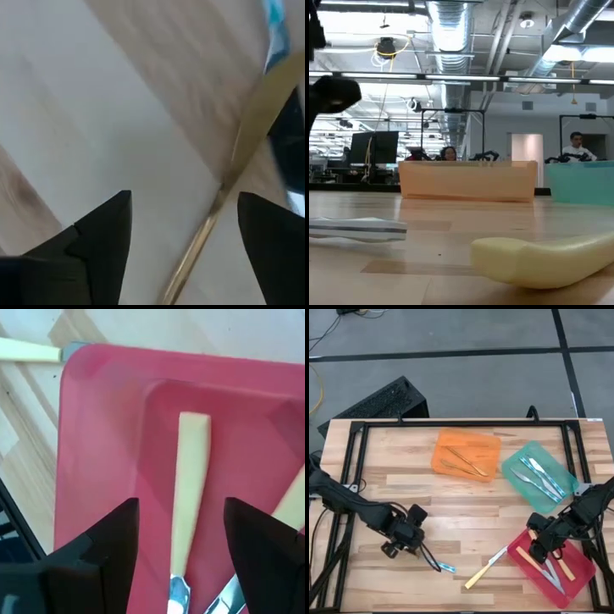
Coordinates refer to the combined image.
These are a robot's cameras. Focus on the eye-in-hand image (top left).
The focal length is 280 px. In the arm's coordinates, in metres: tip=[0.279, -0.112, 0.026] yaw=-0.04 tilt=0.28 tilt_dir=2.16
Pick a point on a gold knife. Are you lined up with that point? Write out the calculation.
Gold knife: pixel (250, 152)
Going straight down, the gripper lands at: (189, 185)
Gap right in the image ~ 0.028 m
Gap up in the image ~ 0.017 m
Image right, in the arm's axes = (cos(yaw), sin(yaw)) = (cos(-0.04), sin(-0.04)) = (0.999, -0.040)
Image up, in the arm's axes = (-sin(yaw), cos(yaw)) = (0.040, 0.999)
Move = gap right * image right + gap up * image up = 0.028 * (0.999, -0.040) + 0.017 * (0.040, 0.999) = (0.029, 0.016) m
New position = tip + move = (0.279, -0.112) + (0.029, 0.016) = (0.308, -0.096) m
Length of the move = sqrt(0.029**2 + 0.016**2) = 0.033 m
Lined up (within 0.02 m)? 0.033 >= 0.02, so no
